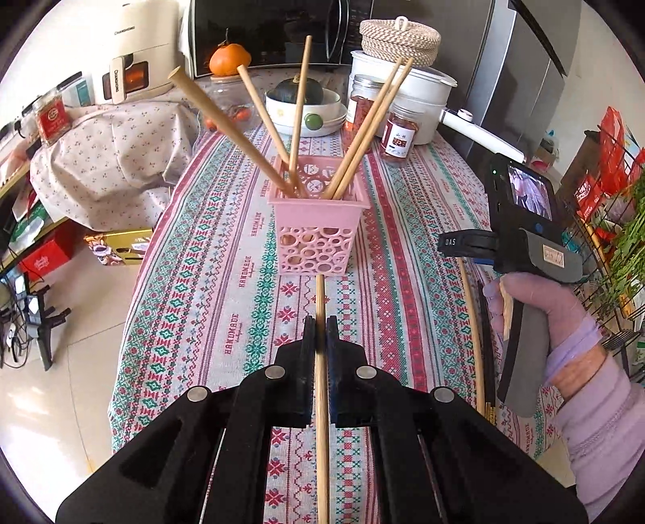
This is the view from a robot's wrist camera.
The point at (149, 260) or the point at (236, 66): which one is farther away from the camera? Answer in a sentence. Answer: The point at (236, 66), it's more distant.
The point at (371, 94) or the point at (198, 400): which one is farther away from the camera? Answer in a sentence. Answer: The point at (371, 94), it's more distant.
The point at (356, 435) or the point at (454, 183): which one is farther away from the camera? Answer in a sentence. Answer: The point at (454, 183), it's more distant.
